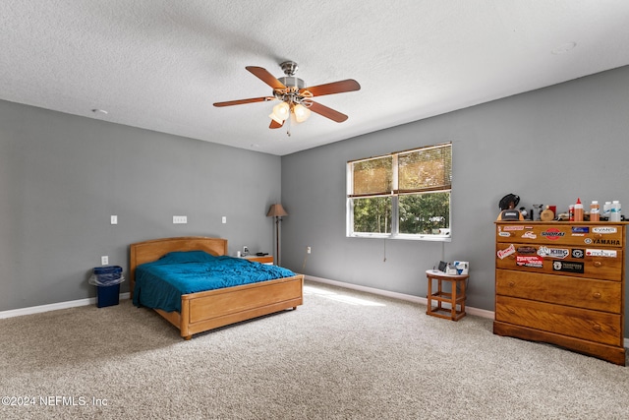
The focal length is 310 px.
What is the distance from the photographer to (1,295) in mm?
3547

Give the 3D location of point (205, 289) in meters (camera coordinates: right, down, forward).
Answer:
(-1.11, 0.81, 3.12)

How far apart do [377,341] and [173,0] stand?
10.3 ft

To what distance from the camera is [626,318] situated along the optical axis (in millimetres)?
2777

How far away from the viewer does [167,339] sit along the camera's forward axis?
2.95 m

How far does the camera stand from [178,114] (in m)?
4.02

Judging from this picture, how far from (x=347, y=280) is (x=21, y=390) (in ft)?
13.1

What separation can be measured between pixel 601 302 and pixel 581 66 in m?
2.09

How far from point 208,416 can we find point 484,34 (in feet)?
10.6

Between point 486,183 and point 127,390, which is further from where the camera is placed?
point 486,183

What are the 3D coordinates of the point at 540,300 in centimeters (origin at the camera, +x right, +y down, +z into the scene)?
(209, 84, 283)

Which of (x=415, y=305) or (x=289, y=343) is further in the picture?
(x=415, y=305)

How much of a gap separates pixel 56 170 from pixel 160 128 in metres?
1.42

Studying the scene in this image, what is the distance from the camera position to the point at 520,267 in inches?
117

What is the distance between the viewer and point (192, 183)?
16.9 ft

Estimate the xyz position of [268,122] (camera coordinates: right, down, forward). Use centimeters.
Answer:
(-65, -124, 434)

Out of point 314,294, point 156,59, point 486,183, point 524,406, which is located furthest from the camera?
point 314,294

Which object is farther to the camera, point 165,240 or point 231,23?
point 165,240

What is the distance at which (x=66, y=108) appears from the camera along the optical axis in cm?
385

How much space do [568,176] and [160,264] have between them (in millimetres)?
5020

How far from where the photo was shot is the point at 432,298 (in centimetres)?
371

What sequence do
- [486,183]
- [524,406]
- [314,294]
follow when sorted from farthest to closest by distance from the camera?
1. [314,294]
2. [486,183]
3. [524,406]

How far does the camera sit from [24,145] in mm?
3717
